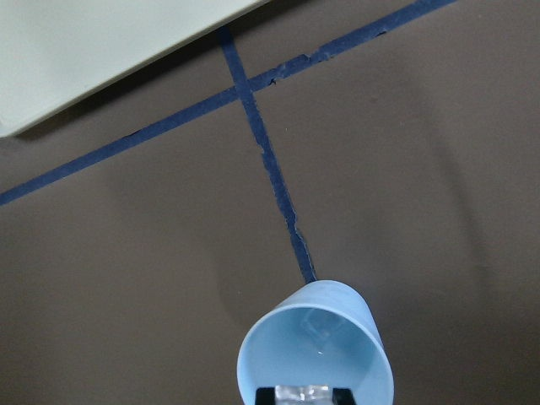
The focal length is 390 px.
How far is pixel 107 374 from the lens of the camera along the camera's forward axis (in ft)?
1.06

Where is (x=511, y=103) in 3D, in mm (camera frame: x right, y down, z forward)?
(144, -58, 232)

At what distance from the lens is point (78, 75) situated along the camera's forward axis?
30.6 cm

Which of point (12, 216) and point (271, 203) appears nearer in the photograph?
point (271, 203)

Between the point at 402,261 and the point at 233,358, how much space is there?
143 mm

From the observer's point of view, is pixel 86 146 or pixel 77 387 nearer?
pixel 86 146

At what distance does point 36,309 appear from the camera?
33.7 cm

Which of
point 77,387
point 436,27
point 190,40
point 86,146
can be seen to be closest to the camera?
point 436,27

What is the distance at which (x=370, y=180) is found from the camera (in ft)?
0.84

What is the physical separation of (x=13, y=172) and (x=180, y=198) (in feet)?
0.52

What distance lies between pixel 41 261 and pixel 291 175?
229 mm

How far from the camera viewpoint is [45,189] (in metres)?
0.33

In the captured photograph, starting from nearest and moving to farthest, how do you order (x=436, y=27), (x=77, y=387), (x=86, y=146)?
(x=436, y=27) < (x=86, y=146) < (x=77, y=387)

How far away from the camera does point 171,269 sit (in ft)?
0.98

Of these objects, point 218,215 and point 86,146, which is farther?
point 86,146

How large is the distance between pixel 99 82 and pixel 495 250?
29.8cm

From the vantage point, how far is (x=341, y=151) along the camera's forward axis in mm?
260

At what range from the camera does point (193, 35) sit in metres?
0.27

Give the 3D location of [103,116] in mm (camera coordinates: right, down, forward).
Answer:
(-131, -67, 305)

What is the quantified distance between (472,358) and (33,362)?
35.4 cm

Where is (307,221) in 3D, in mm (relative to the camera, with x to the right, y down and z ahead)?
(25, 14, 270)

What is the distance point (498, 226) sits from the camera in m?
0.24

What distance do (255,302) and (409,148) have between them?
15.1 centimetres
